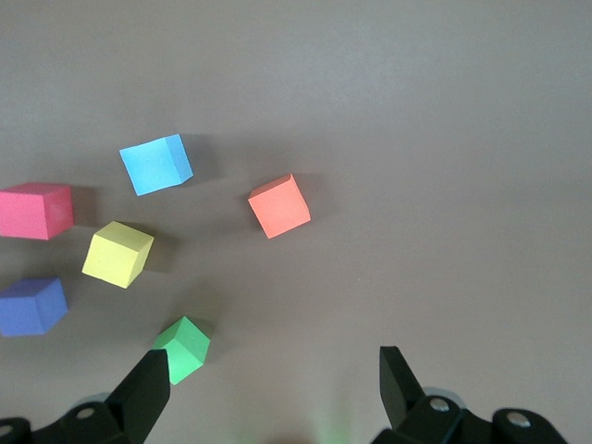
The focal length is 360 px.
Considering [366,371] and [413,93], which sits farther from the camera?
[366,371]

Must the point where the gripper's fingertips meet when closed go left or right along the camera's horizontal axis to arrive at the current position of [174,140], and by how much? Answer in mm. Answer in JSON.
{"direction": "left", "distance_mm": 149}

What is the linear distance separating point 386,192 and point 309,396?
38.4cm

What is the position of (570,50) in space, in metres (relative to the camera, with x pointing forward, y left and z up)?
(0.470, -0.360, 0.229)

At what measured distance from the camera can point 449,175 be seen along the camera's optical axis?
1.699 feet

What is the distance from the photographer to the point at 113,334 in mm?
581

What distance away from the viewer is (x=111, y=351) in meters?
0.591

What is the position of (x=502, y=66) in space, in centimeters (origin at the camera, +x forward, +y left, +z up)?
(47.4, -27.3, 21.0)

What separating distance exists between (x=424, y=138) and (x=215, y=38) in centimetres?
30.8

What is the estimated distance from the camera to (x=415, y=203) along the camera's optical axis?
1.737 ft

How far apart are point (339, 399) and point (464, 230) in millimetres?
365

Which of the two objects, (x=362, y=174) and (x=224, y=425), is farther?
(x=224, y=425)

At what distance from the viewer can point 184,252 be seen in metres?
0.541

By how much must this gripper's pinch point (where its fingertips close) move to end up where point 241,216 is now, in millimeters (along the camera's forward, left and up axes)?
(363, 72, 69)

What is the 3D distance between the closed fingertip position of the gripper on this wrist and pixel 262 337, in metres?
0.450

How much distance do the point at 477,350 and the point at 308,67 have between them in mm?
538

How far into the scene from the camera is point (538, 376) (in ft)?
2.097

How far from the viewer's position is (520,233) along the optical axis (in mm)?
550

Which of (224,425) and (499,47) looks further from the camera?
(224,425)

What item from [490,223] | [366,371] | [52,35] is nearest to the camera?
[52,35]

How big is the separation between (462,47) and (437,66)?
39 mm

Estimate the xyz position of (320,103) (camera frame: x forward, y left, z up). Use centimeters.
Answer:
(48.1, -3.0, 16.2)

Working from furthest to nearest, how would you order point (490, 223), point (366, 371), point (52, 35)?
point (366, 371) → point (490, 223) → point (52, 35)

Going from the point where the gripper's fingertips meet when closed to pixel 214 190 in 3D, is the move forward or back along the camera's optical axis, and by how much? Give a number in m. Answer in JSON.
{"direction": "forward", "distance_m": 0.350}

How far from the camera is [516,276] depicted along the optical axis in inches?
22.57

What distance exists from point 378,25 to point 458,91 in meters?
0.139

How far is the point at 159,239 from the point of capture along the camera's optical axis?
534 millimetres
